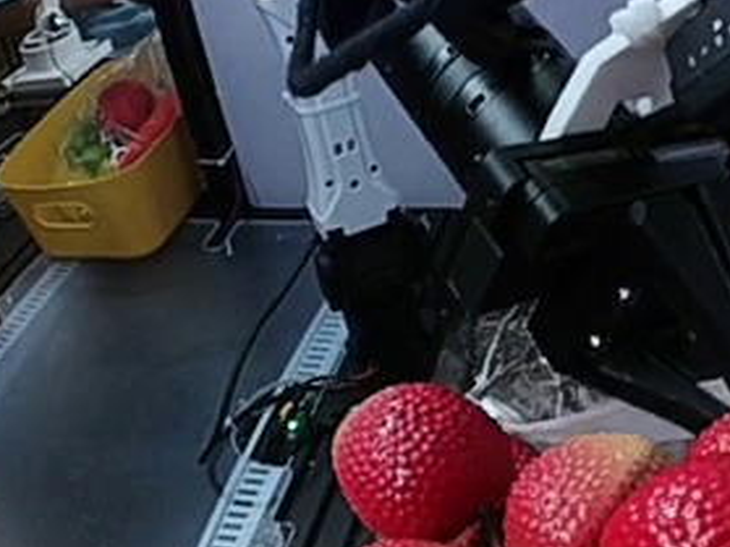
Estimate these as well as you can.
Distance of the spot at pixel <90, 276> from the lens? Close to 38.6 in.
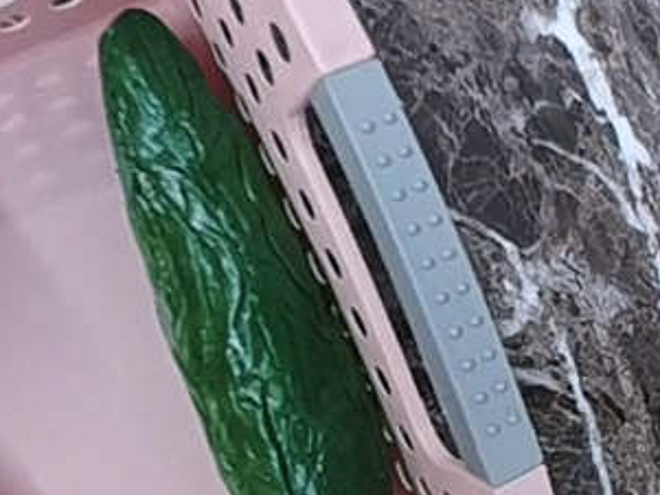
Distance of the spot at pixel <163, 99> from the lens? Close to 6.6 in.
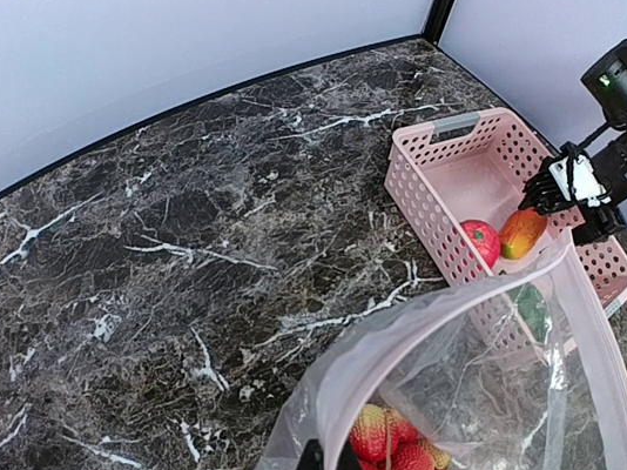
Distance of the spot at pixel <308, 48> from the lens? Close to 24.8 in.
